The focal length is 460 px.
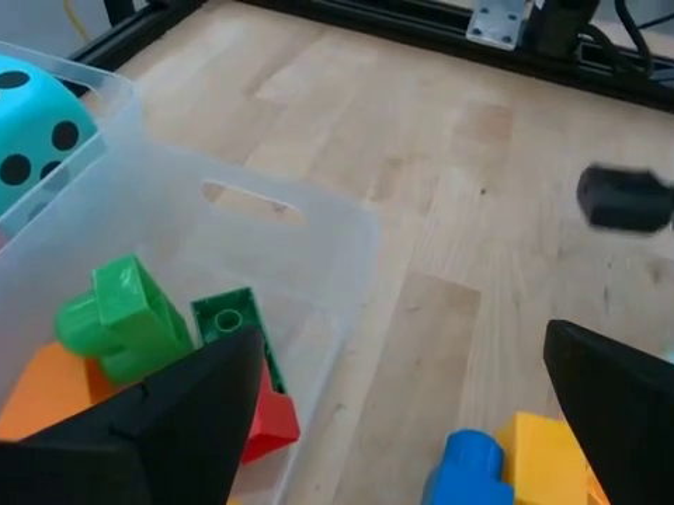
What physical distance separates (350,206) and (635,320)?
0.654ft

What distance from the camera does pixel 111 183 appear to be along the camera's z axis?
241 mm

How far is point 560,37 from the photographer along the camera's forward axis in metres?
0.42

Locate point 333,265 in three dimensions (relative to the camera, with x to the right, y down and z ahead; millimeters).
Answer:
(-2, 9, 289)

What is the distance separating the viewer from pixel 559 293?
0.937 ft

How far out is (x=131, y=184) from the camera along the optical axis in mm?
256

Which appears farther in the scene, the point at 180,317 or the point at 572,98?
the point at 572,98

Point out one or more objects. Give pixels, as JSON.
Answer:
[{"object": "clear bin", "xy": [326, 267]}]

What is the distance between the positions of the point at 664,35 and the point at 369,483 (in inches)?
23.47

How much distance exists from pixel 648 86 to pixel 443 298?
12.99 inches

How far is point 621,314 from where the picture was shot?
0.28 meters

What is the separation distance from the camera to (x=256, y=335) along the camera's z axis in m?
0.10

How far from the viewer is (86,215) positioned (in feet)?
0.74

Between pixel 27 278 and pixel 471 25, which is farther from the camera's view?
pixel 471 25

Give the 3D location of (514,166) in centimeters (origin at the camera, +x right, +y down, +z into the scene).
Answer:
(14.4, -7.0, 36.1)

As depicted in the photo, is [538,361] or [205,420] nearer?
[205,420]

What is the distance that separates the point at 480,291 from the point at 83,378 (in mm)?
220

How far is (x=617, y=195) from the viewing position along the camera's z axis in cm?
21.4
